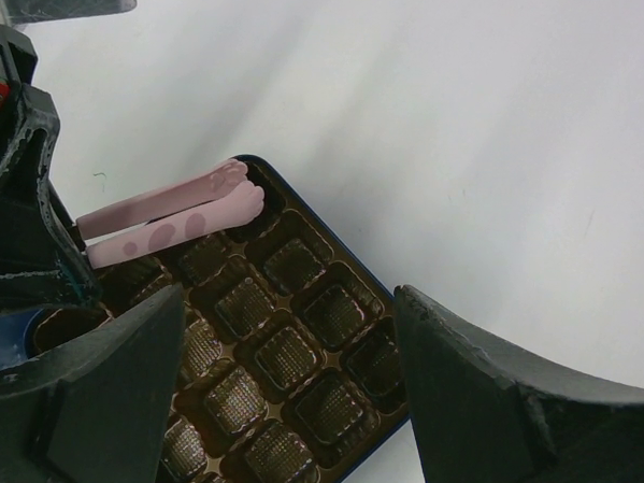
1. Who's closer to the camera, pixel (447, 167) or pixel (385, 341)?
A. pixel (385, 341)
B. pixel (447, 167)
A
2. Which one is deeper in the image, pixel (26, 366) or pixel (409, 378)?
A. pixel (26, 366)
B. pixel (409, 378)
B
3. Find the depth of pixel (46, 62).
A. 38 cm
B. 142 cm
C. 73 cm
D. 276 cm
A
